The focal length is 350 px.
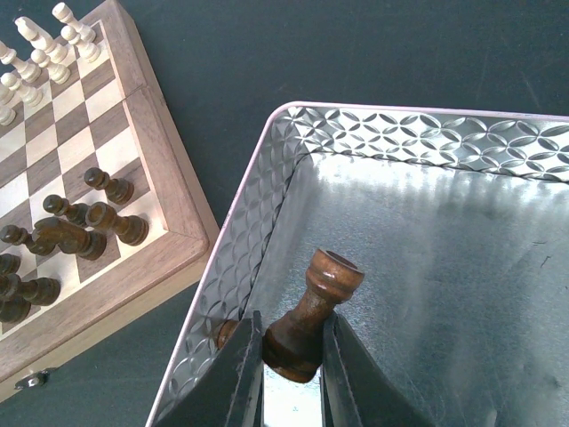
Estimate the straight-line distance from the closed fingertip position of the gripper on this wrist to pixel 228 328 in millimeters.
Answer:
76

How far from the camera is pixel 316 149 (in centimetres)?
19.8

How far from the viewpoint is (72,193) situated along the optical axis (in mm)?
233

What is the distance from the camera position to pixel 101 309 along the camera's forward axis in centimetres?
18.9

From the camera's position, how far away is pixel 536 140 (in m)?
0.135

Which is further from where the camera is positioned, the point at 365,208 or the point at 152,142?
the point at 152,142

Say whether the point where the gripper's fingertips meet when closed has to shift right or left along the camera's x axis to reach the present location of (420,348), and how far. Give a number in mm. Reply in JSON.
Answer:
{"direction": "right", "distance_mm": 58}

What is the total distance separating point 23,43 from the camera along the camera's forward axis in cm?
40.3

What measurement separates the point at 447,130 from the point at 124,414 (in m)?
0.217

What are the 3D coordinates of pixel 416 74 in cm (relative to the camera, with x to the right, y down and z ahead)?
(8.0, -8.3, 20.4)

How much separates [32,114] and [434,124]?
1.022 feet

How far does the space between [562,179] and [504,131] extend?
4.3 cm

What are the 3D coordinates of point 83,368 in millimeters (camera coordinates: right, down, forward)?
(-120, 93, 208)

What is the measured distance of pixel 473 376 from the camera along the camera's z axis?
139 mm

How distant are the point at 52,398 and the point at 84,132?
0.177 metres

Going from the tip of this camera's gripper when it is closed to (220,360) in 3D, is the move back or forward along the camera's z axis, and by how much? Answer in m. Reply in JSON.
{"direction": "back", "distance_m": 0.029}

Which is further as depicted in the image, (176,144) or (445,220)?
(176,144)

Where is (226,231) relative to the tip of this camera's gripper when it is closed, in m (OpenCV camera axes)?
(-0.026, -0.026, 0.055)

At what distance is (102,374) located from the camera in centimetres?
20.2

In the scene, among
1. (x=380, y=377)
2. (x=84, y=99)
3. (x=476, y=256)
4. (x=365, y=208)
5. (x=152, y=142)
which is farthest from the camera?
(x=84, y=99)

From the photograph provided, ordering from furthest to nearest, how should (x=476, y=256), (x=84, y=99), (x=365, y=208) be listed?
(x=84, y=99)
(x=365, y=208)
(x=476, y=256)

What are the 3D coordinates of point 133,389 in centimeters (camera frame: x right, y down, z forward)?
(-8.2, 9.7, 19.1)

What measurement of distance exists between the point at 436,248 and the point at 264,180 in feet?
0.289

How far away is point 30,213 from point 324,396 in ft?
0.809

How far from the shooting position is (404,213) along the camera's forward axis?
17.4 centimetres

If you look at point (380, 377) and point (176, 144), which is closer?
point (380, 377)

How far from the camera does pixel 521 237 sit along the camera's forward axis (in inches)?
5.98
